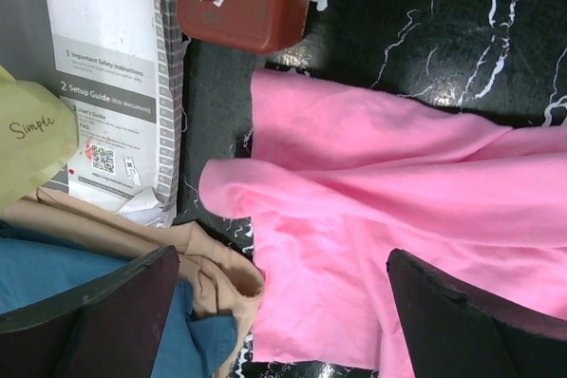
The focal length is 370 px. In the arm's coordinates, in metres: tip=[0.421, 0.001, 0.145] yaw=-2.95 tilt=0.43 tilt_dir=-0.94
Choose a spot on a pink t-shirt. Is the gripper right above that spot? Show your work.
Pink t-shirt: pixel (355, 175)
Where the gripper would land: (319, 153)
Offset right in the image ≈ 0.026 m
Offset up in the image ≈ -0.010 m
Image right, in the arm's axes = (cos(yaw), sin(yaw)) = (cos(-2.95), sin(-2.95)) = (-0.982, -0.190)
Image up, in the arm's axes = (-sin(yaw), cos(yaw)) = (0.190, -0.982)
Move = offset right * image right + offset up * image up = 0.026 * (-0.982, -0.190) + (-0.010) * (0.190, -0.982) = (-0.027, 0.005) m
Goal = tip + move = (0.421, 0.001) + (-0.027, 0.005) = (0.394, 0.006) m
Distance to move = sqrt((-0.027)^2 + 0.005^2) = 0.027 m
Lined up (within 0.02 m)? 0.027 >= 0.02, so no
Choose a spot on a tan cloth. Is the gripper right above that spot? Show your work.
Tan cloth: pixel (226, 282)
Where the gripper would land: (319, 153)
Offset right in the image ≈ -0.073 m
Offset up in the image ≈ -0.120 m
Image right, in the arm's axes = (cos(yaw), sin(yaw)) = (cos(-2.95), sin(-2.95)) = (-0.982, -0.190)
Image up, in the arm's axes = (-sin(yaw), cos(yaw)) = (0.190, -0.982)
Move = offset right * image right + offset up * image up = -0.073 * (-0.982, -0.190) + (-0.120) * (0.190, -0.982) = (0.049, 0.132) m
Goal = tip + move = (0.421, 0.001) + (0.049, 0.132) = (0.470, 0.133) m
Distance to move = sqrt(0.049^2 + 0.132^2) = 0.141 m
Lined up (within 0.02 m)? 0.141 >= 0.02, so no
